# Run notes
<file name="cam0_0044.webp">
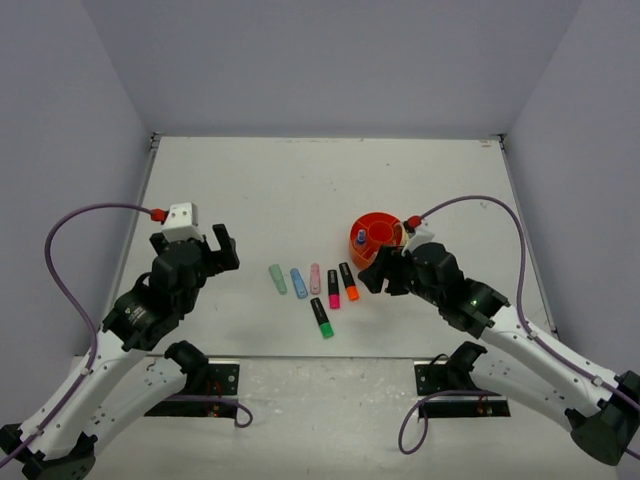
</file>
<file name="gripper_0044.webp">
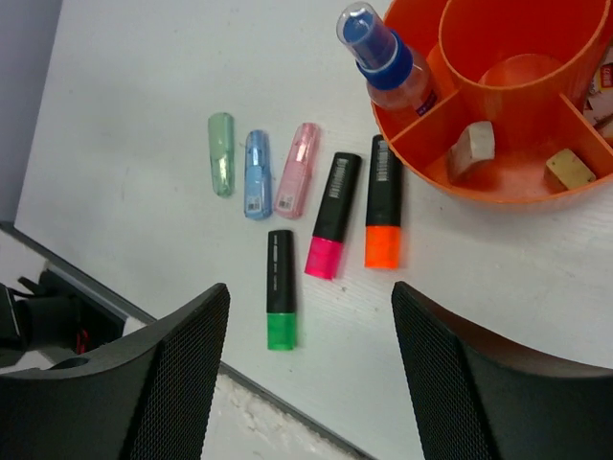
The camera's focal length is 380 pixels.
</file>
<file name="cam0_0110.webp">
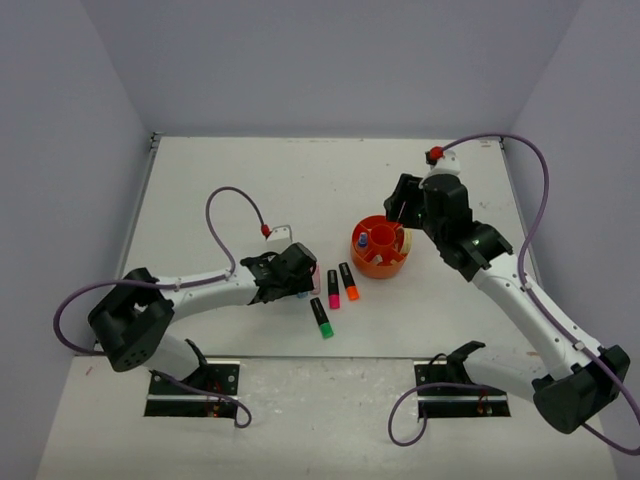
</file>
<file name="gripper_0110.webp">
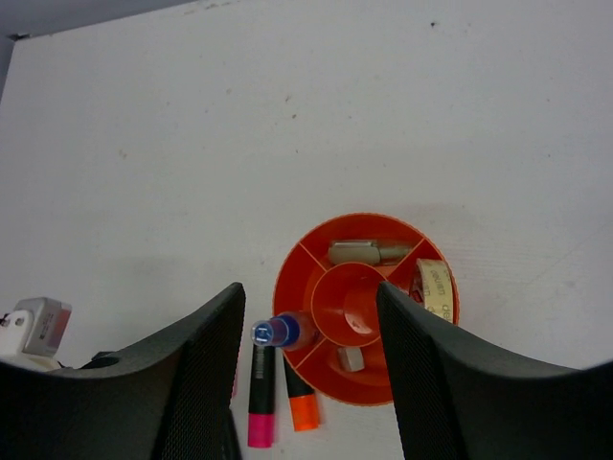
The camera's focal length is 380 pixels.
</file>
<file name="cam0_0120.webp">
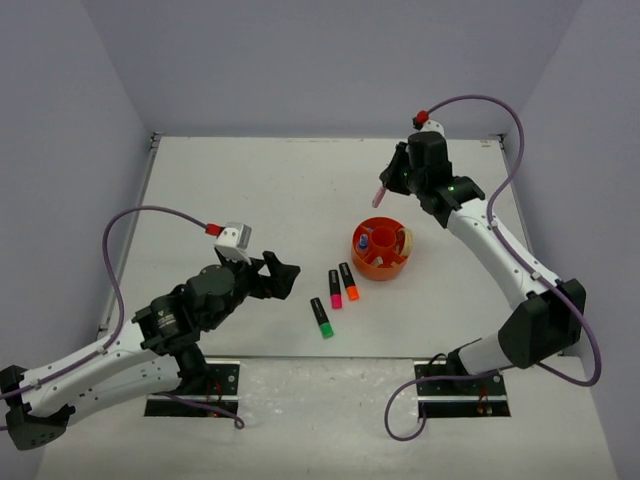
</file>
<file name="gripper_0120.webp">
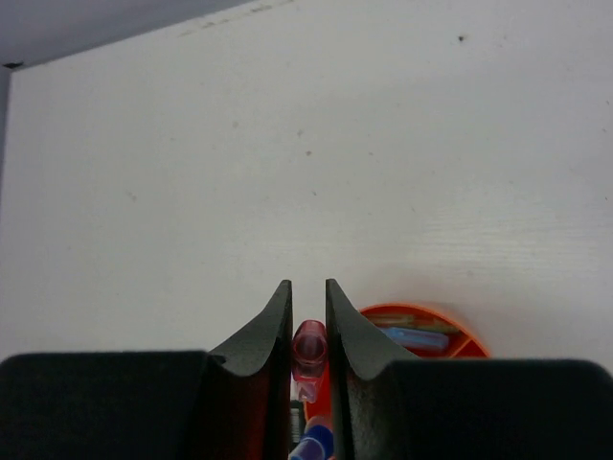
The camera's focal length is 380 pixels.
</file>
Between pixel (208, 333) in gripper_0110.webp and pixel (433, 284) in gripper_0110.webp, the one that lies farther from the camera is pixel (433, 284) in gripper_0110.webp.
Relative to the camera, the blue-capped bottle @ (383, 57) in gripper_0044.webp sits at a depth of 15.9 cm.
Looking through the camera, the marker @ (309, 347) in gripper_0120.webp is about 11.8 cm away.
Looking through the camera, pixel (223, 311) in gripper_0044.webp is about 14.1 cm away.
